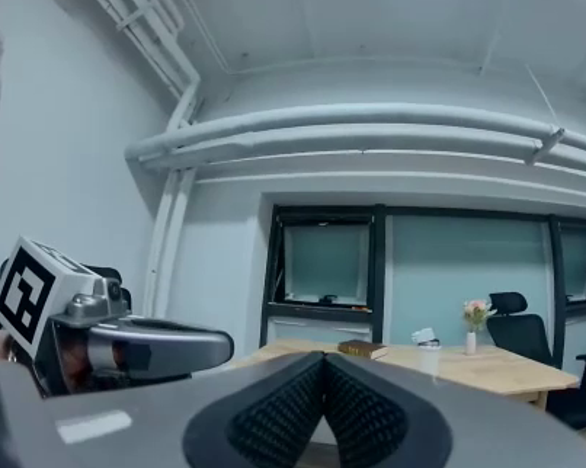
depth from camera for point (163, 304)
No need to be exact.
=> around 5 ft
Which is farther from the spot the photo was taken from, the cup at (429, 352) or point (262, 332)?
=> point (262, 332)
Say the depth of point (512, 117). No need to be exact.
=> around 3 ft
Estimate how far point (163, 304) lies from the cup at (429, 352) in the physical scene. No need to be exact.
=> around 6 ft
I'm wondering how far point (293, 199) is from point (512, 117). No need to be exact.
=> around 5 ft
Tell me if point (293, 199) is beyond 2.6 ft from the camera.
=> yes
